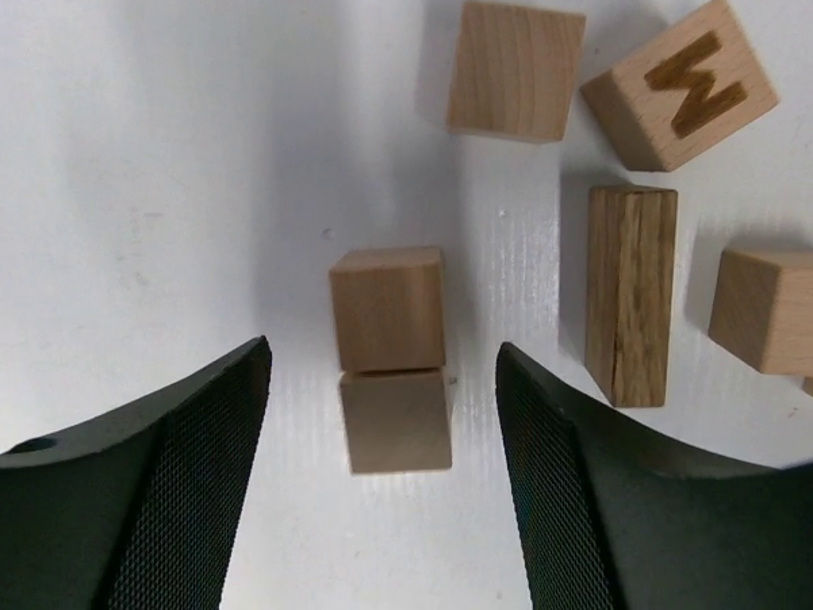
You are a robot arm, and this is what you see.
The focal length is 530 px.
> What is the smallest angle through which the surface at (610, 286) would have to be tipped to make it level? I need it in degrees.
86 degrees
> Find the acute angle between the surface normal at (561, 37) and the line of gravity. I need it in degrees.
2 degrees
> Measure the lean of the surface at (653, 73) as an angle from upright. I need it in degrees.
89 degrees
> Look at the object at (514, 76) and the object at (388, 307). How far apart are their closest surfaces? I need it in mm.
33 mm
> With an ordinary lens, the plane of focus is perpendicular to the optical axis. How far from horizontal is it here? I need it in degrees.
16 degrees
